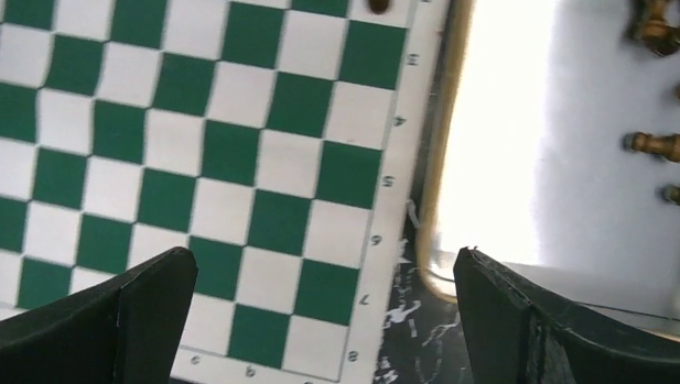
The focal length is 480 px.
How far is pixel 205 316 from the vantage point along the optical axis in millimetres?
304

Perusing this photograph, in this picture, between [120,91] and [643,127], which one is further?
[120,91]

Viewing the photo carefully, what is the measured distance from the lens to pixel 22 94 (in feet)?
1.019

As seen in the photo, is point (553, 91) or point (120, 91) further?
point (120, 91)

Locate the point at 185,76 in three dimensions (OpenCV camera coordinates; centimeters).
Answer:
(-9.5, -7.1, 29.8)

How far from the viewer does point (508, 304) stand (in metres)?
0.100

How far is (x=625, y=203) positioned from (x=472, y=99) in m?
0.107

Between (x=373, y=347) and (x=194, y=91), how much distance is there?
0.193 meters

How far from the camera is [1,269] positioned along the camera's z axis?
0.319m

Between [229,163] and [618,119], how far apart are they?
0.230 meters

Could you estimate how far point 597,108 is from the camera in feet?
0.889

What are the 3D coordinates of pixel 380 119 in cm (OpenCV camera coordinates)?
(2.4, -4.3, 28.6)

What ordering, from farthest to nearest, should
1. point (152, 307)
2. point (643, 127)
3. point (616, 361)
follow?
point (643, 127) → point (152, 307) → point (616, 361)

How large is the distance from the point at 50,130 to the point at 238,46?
135 millimetres

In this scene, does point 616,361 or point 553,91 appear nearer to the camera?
point 616,361

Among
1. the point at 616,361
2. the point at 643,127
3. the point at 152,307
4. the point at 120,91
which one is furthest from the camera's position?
the point at 120,91

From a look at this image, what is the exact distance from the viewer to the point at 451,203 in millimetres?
282

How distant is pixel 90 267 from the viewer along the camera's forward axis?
312 millimetres

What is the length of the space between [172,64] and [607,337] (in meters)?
0.287

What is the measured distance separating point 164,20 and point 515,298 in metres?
0.278

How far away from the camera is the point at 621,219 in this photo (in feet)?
0.894

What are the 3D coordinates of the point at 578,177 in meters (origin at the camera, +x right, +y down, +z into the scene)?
(0.138, -0.008, 0.274)

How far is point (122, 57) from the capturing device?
0.991 ft
